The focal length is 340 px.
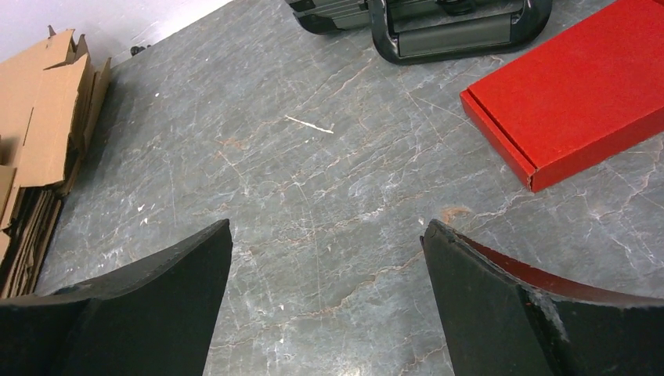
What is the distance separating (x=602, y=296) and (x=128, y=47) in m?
0.769

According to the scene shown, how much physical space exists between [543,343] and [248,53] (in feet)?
1.495

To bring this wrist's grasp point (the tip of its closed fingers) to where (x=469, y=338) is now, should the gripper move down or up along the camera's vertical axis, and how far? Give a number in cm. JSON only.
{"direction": "down", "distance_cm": 2.8}

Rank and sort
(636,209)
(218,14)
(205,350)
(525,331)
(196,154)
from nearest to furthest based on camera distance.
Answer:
(525,331)
(205,350)
(636,209)
(196,154)
(218,14)

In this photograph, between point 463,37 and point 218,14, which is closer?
point 463,37

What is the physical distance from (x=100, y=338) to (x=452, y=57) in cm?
30.1

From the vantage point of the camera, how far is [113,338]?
0.068 metres

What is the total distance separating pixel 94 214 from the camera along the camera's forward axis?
44.1cm

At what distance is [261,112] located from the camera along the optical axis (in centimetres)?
37.6

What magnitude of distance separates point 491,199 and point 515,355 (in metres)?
0.165

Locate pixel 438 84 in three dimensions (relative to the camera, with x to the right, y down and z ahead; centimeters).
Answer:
(9.1, -8.8, 28.4)

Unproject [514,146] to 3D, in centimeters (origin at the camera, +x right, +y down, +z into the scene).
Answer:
(11.4, -2.6, 20.8)

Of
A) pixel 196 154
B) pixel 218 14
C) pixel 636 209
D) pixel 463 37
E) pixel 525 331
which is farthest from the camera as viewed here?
pixel 218 14

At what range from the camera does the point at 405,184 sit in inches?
10.12

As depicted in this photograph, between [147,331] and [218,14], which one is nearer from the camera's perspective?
[147,331]

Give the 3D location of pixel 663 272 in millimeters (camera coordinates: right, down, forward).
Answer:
(169, 42, 170)

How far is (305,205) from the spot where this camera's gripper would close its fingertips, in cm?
14.3

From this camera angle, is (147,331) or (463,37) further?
(463,37)

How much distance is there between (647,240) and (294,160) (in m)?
0.253

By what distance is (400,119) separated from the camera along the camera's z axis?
0.938 feet

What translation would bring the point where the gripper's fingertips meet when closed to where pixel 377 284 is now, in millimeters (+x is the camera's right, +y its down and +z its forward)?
(34, 49, 84)

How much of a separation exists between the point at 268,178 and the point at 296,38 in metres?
0.191

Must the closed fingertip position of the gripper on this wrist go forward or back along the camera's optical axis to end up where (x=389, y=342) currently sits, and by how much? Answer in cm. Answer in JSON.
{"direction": "forward", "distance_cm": 6.4}

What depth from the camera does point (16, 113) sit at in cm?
51.0

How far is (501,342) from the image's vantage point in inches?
3.22

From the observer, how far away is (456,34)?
270mm

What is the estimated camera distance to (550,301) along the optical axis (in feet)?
0.210
